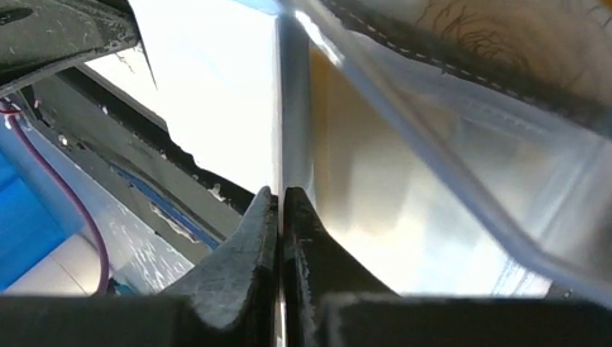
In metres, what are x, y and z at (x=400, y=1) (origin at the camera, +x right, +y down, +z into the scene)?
(0.019, -0.036, 0.112)

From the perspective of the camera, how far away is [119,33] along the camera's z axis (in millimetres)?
183

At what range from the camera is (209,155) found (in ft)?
0.689

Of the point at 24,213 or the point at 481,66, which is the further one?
the point at 24,213

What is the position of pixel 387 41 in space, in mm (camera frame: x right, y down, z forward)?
(18, -29, 119)

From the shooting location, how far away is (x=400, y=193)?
0.152 m

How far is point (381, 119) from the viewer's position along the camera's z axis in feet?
0.450

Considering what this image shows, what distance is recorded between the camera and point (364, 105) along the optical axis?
0.138 m

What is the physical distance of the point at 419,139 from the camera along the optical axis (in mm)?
132

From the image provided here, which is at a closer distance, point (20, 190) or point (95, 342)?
point (95, 342)

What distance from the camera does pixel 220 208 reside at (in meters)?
0.270

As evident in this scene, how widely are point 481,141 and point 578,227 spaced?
0.084 feet

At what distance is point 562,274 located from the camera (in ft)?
0.405

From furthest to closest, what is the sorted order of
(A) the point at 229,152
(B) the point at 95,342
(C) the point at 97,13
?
(A) the point at 229,152
(C) the point at 97,13
(B) the point at 95,342

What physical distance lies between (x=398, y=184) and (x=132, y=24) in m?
0.106

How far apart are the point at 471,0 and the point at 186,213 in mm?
242

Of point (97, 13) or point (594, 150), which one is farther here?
point (97, 13)

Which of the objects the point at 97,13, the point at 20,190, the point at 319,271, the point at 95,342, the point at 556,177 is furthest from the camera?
the point at 20,190

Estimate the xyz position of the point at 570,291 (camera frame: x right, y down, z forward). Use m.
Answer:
(0.058, 0.026, 0.123)

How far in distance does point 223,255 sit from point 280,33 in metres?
0.060

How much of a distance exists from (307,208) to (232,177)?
0.092 meters

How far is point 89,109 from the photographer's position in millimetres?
314
